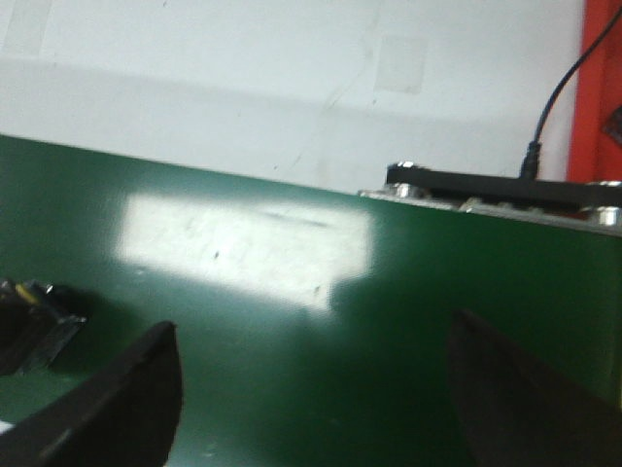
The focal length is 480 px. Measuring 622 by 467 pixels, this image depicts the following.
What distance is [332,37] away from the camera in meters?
0.328

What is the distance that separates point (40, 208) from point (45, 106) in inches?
4.93

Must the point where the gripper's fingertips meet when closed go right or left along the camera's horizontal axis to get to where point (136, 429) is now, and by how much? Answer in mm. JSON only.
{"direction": "left", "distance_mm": 35}

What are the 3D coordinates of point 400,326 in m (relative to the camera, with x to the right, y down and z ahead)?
(0.043, 0.048, 0.222)

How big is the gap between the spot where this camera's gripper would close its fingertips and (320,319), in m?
0.112

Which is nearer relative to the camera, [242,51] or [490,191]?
[490,191]

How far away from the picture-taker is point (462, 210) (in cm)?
22.6

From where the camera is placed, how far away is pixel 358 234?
23.1cm

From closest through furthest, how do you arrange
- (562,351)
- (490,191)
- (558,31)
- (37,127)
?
(562,351) → (490,191) → (558,31) → (37,127)

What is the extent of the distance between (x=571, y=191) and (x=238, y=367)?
0.177 meters

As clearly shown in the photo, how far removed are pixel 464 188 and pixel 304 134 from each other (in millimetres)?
118

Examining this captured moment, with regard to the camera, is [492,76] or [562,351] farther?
[492,76]

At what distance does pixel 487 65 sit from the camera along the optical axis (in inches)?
12.21

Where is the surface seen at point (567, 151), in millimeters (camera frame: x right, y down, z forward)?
(155, -42, 289)

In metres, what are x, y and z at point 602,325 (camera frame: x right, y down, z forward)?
(0.128, 0.045, 0.211)

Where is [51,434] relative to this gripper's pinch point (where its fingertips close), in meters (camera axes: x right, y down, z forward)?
(-0.041, -0.001, -0.046)

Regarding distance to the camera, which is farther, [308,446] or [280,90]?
[280,90]

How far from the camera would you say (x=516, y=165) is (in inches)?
11.62

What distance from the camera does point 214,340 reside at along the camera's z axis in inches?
9.15

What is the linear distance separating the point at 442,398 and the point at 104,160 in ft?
0.673

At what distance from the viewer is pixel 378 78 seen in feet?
1.045

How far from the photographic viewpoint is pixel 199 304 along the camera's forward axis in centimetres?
23.6

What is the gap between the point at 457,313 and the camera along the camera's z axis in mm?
112

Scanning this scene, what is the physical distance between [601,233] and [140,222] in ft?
0.722

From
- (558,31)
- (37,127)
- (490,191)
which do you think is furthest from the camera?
(37,127)

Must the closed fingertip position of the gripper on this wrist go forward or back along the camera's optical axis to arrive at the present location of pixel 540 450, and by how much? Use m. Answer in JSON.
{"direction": "back", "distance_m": 0.042}

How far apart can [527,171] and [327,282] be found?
0.143 metres
